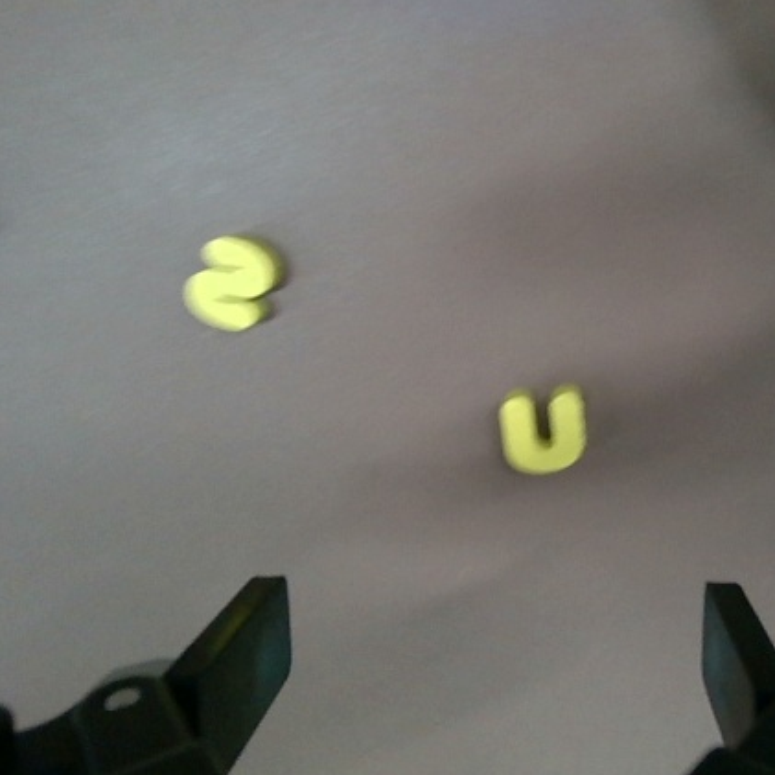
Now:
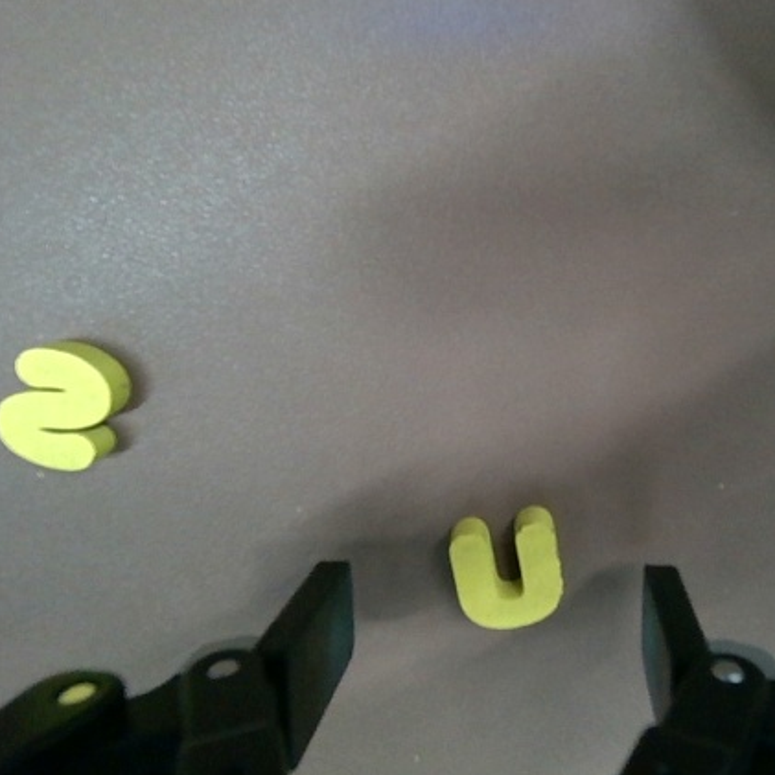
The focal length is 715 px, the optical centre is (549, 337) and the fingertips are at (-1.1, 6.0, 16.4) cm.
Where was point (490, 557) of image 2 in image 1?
[531, 419]
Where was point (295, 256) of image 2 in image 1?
[405, 186]
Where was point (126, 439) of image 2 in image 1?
[274, 310]
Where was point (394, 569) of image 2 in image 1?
[457, 423]
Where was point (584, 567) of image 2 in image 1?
[603, 434]
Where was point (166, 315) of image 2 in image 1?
[309, 221]
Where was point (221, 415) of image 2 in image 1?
[344, 298]
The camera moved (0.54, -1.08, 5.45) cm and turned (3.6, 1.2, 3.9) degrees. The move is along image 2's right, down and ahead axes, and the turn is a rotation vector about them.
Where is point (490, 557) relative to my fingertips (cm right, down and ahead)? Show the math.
In image 1: (531, 419)
Lens distortion: small
Without the rotation = (531, 419) rotated by (-3.6, -1.2, -3.9) degrees = (523, 467)
Shift in y = 467 - 557 = -90 px
Pixels from centre = 467 - 337 = 130 px
Depth = (focal length * move down - pixels from centre * move ahead) / shift = (715 * (-1.08) - 130 * 5.45) / (-90) = (-772.2 - 708.5) / (-90) = -1480.7 / (-90) = 16.5 cm
Right of the camera = (x - centre x) * depth / focal length = (490 - 549) * 16.5 / 715 = -1.4 cm
Down from the camera = (y - centre y) * depth / focal length = (557 - 337) * 16.5 / 715 = 5.1 cm
Offset = (right, down, depth) - fingertips = (-1.4, 5.1, 16.5) - (-1.1, 6.0, 16.4) = (-0.3, -0.9, 0.1) cm
Would the fingertips close on that exact spot? yes
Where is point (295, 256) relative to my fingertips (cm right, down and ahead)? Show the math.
In image 1: (405, 186)
Lens distortion: small
Without the rotation = (405, 186) rotated by (-3.6, -1.2, -3.9) degrees = (383, 242)
Shift in x = 383 - 295 = 88 px
Pixels from centre = 383 - 549 = -166 px
Depth = (focal length * move right - pixels from centre * move ahead) / shift = (715 * 0.54 - (-166) * 5.45) / 88 = (386.1 - (-904.7)) / 88 = 1290.8 / 88 = 14.7 cm
Right of the camera = (x - centre x) * depth / focal length = (295 - 549) * 14.7 / 715 = -5.2 cm
Down from the camera = (y - centre y) * depth / focal length = (256 - 337) * 14.7 / 715 = -1.7 cm
Offset = (right, down, depth) - fingertips = (-5.2, -1.7, 14.7) - (-1.1, 6.0, 16.4) = (-4.1, -7.7, -1.7) cm
Would the fingertips close on that exact spot? no
